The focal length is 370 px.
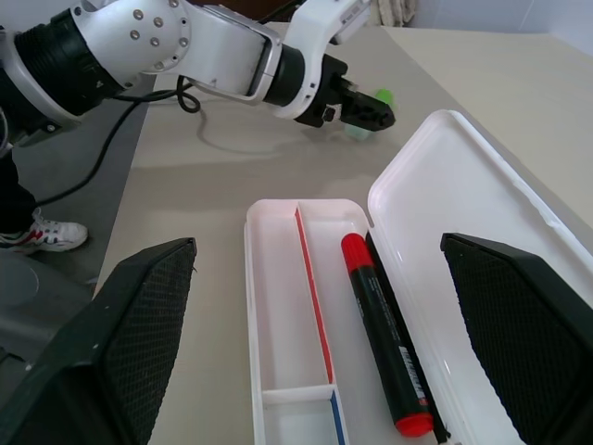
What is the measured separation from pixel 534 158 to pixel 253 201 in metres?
0.30

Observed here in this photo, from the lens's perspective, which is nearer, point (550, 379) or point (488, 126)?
point (550, 379)

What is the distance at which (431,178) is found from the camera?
0.22 meters

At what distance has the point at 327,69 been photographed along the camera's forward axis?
0.990 ft

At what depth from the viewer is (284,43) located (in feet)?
0.99

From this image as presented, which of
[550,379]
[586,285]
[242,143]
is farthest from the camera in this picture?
[242,143]

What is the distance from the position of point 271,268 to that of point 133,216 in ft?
0.37

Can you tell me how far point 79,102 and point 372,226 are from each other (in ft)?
0.73

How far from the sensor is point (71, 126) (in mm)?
254

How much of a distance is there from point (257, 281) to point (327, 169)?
0.458ft

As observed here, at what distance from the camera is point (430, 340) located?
19.5 cm

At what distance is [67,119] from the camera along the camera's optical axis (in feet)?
0.80

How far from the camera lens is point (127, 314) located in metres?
0.06

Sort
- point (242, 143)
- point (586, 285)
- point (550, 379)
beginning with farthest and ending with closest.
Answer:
point (242, 143) > point (586, 285) > point (550, 379)

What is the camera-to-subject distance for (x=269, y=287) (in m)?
0.23

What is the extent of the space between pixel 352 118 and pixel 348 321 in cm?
18.7

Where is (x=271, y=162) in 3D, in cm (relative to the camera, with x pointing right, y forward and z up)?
(-1.9, 33.2, 5.2)

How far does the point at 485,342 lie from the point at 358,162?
275 millimetres

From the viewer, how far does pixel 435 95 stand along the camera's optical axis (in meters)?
0.47

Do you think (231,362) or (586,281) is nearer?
(586,281)

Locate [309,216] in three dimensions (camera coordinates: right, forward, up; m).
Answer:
(0.013, 0.273, 0.003)

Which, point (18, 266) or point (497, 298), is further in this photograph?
point (18, 266)

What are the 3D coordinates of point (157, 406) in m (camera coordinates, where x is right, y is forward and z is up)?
(-0.027, 0.072, -0.037)
